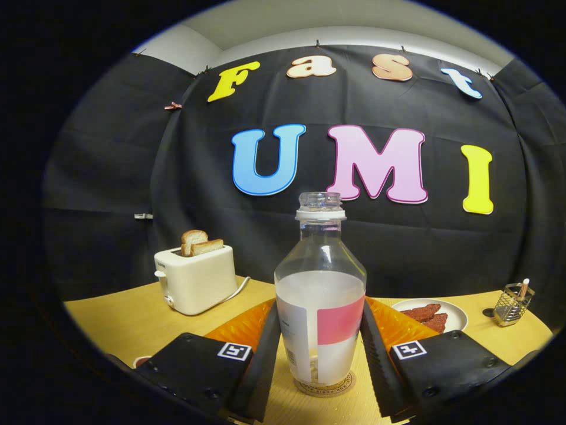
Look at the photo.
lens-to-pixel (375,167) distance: 22.0 in.
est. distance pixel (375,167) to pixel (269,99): 22.8 in.
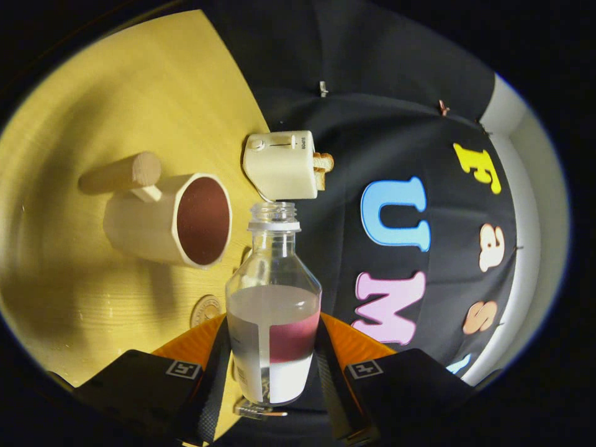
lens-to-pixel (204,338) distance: 3.5 in.
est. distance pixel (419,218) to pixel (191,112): 33.4 in.
